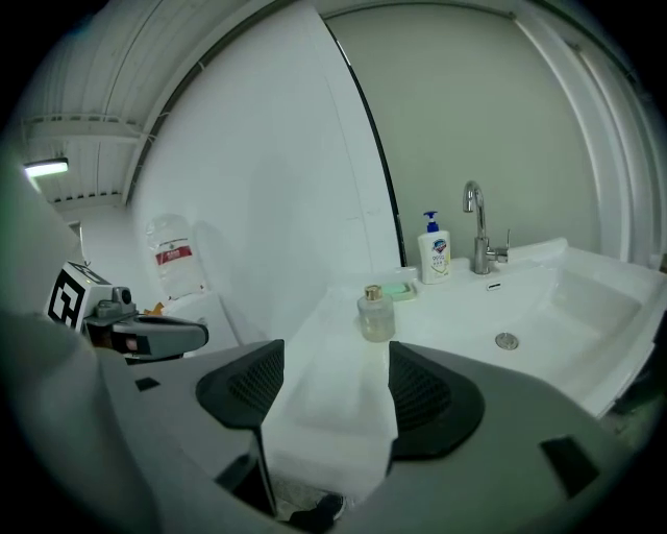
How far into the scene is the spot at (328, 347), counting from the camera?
~28.4 cm.
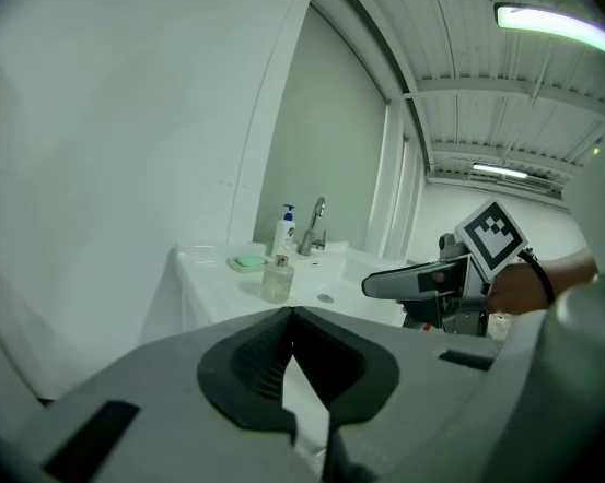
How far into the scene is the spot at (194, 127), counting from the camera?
~34.1 cm.
